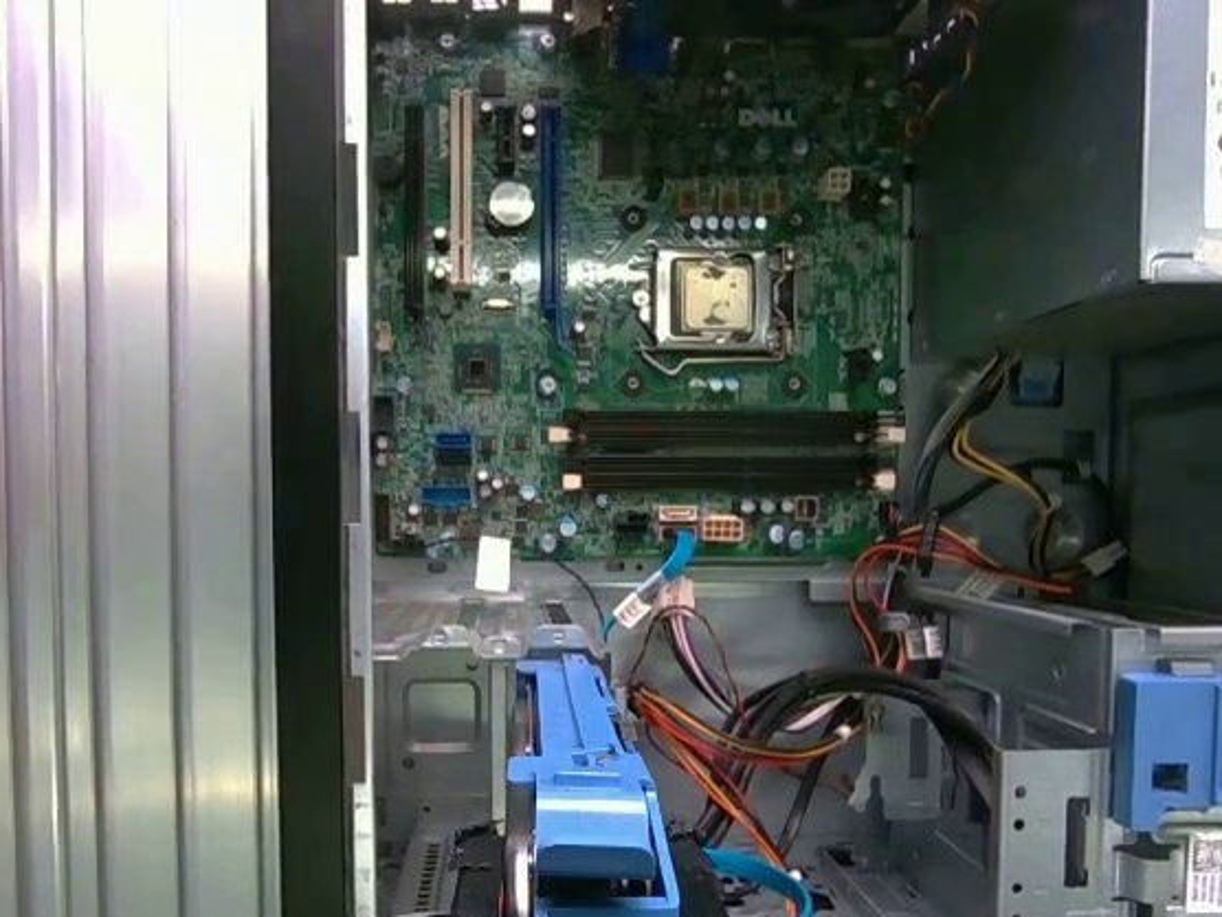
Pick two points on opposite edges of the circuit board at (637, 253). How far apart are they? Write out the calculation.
Real size ~ 21.7 cm
Endpoints: (637, 78), (637, 555)
Size in pixels = 555 - 78 = 477 px
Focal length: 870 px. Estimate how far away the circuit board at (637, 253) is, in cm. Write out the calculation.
Distance = focal length * real size / size in pixels = 870 * 21.7 / 477 = 39.6 cm
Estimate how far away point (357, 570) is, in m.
0.251
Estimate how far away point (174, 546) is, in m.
0.416
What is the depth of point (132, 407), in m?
0.413
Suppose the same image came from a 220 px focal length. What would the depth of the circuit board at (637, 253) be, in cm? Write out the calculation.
Distance = focal length * real size / size in pixels = 220 * 21.7 / 477 = 10.0 cm
